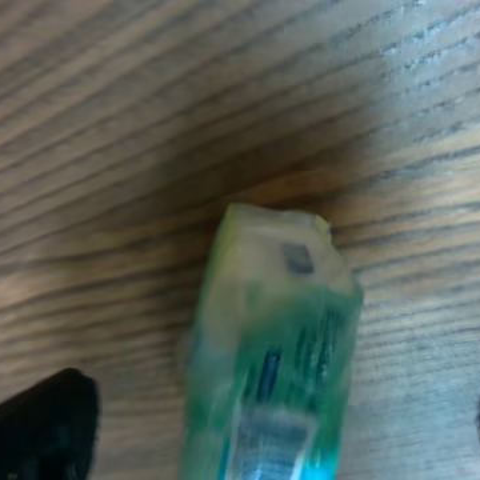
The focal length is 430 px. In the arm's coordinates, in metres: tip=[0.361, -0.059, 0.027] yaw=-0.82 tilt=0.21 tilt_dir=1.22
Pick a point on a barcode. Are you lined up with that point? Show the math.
Barcode: pixel (274, 432)
Where the gripper would land: (281, 394)
Gap right in the image ≈ 0.001 m
Gap up in the image ≈ 0.005 m, ignoring height (the point only appears below the landing spot because of the viewpoint)
Image right, in the arm's axes = (cos(yaw), sin(yaw)) = (cos(-0.82), sin(-0.82)) = (0.682, -0.731)
Image up, in the arm's axes = (-sin(yaw), cos(yaw)) = (0.731, 0.682)
Move = gap right · image right + gap up · image up = 0.001 · (0.682, -0.731) + 0.005 · (0.731, 0.682) = (0.004, 0.003) m
Goal = tip + move = (0.361, -0.059) + (0.004, 0.003) = (0.365, -0.056) m
Length of the move = √(0.004² + 0.003²) = 0.005 m
Lined up (within 0.02 m)? 0.005 < 0.02, so yes
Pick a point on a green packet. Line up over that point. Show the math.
Green packet: pixel (282, 298)
Where the gripper would land: (281, 394)
Gap right in the image ≈ 0.001 m
Gap up in the image ≈ 0.028 m
Image right, in the arm's axes = (cos(yaw), sin(yaw)) = (cos(-0.82), sin(-0.82)) = (0.682, -0.731)
Image up, in the arm's axes = (-sin(yaw), cos(yaw)) = (0.731, 0.682)
Move = gap right · image right + gap up · image up = 0.001 · (0.682, -0.731) + 0.028 · (0.731, 0.682) = (0.021, 0.018) m
Goal = tip + move = (0.361, -0.059) + (0.021, 0.018) = (0.382, -0.041) m
Length of the move = √(0.021² + 0.018²) = 0.028 m
Lined up to begin with (within 0.02 m)? 0.028 ≥ 0.02, so no
